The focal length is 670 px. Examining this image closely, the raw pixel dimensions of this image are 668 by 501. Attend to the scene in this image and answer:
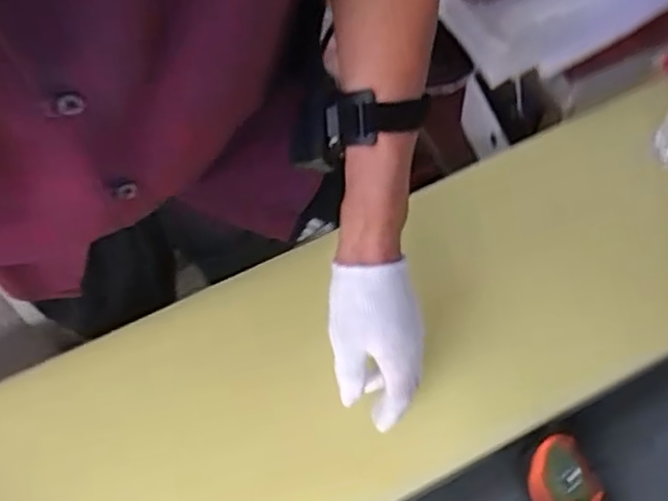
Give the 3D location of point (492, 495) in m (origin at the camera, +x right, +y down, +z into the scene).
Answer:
(0.150, 0.234, 0.598)

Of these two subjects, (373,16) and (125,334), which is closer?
(373,16)

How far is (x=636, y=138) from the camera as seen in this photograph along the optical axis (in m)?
0.726

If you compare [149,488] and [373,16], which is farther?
[149,488]

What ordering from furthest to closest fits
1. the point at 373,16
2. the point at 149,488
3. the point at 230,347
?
the point at 230,347
the point at 149,488
the point at 373,16

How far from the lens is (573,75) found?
74.7cm

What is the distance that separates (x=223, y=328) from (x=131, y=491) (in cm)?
20.1

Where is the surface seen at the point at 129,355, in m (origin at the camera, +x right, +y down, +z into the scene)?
(-0.221, 0.118, 0.732)

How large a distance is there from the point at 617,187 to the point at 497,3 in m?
0.235

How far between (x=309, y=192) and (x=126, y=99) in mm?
257

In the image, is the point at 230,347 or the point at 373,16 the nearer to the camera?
the point at 373,16

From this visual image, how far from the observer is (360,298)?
48.9cm

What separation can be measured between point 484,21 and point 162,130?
1.625ft

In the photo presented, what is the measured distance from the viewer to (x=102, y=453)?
68.3 cm

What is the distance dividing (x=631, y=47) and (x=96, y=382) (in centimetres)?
67.2

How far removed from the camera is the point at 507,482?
59.6 cm

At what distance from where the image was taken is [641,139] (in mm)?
724

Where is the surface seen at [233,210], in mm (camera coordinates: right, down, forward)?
(-82, -29, 573)

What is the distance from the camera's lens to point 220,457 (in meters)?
0.707

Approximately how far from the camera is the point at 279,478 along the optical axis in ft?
2.283

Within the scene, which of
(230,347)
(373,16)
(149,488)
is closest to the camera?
(373,16)

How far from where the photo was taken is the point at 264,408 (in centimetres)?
73.0

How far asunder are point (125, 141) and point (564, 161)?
0.515 m
